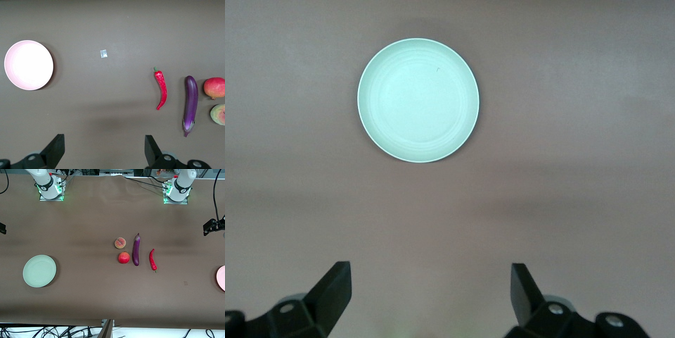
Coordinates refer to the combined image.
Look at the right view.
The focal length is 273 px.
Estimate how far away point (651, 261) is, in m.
0.637
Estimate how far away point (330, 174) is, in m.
0.555
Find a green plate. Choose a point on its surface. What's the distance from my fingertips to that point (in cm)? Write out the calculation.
Where the fingertips would meet: pixel (433, 269), depth ≈ 16.4 cm
Green plate: pixel (418, 100), depth ≈ 52.6 cm
Ahead = object depth - fingertip depth = 52.6 - 16.4 = 36.2 cm
Right of the fingertips ≈ -5.3 cm
Down from the fingertips ≈ -19.5 cm
Straight-line distance = sqrt(ahead^2 + right^2 + down^2) = sqrt(36.2^2 + (-5.3)^2 + (-19.5)^2) = 41.5 cm
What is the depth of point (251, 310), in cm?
61.5
